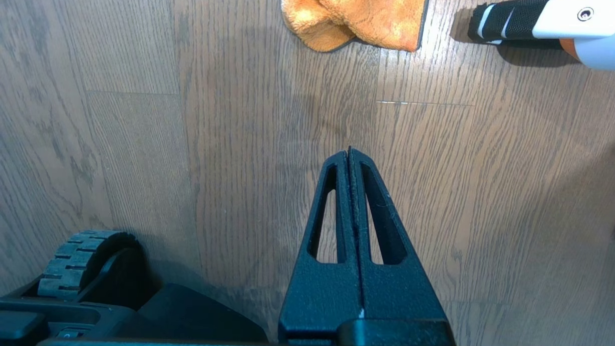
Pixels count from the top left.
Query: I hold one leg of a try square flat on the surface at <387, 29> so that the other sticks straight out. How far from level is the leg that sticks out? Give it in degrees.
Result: 55 deg
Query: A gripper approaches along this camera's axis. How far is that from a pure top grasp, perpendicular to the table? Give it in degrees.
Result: 21 deg
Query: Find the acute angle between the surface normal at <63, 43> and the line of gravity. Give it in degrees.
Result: 0 deg
